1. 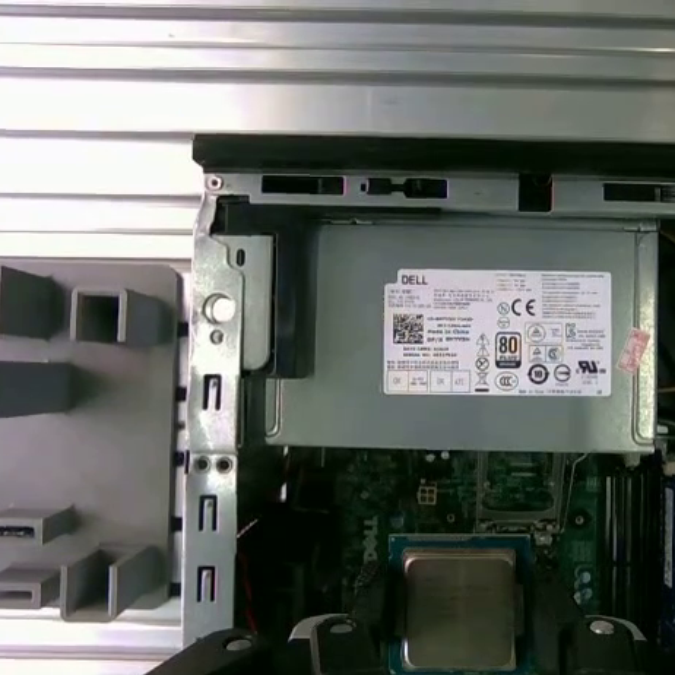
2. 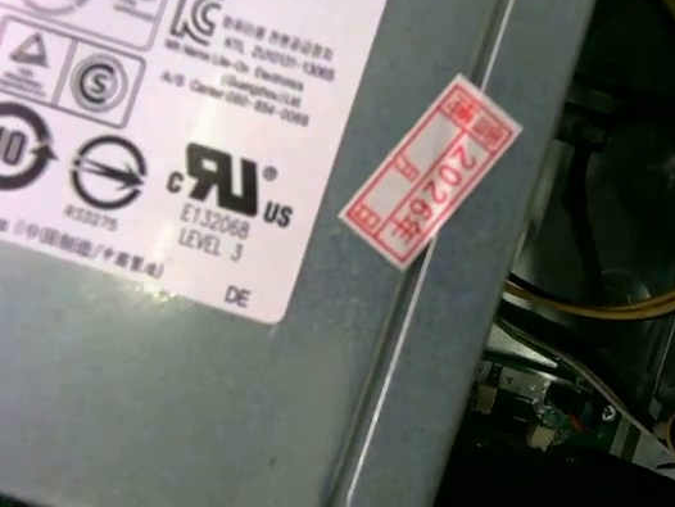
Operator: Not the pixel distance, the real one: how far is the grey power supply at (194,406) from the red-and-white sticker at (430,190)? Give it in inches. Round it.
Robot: 1 inch
